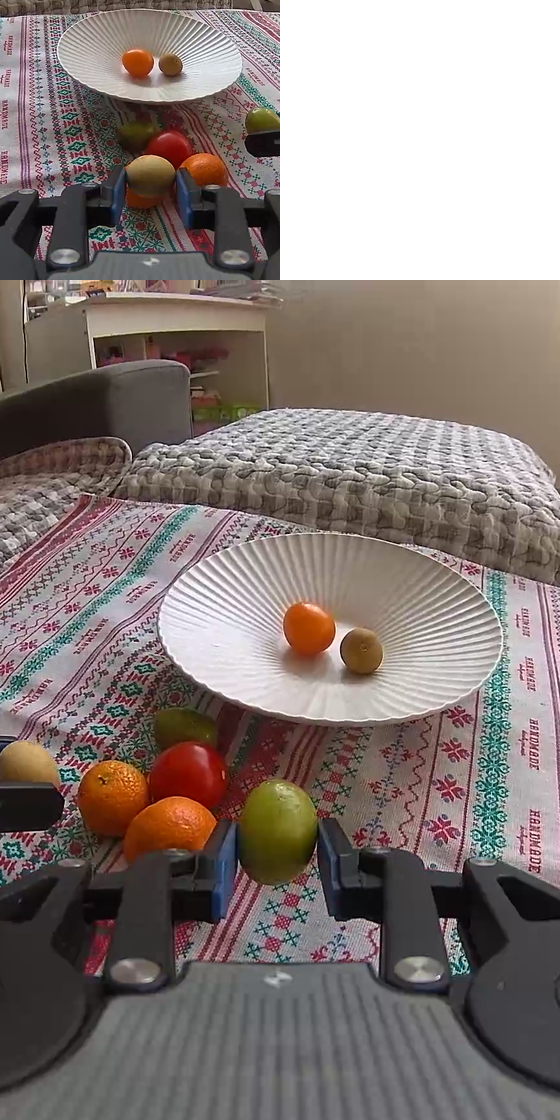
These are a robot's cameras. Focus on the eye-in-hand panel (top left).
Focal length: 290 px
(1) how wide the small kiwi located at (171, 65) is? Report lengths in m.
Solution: 0.028
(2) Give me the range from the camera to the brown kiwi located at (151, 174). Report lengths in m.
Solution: 0.143
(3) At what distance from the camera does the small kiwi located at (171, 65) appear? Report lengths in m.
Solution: 0.328
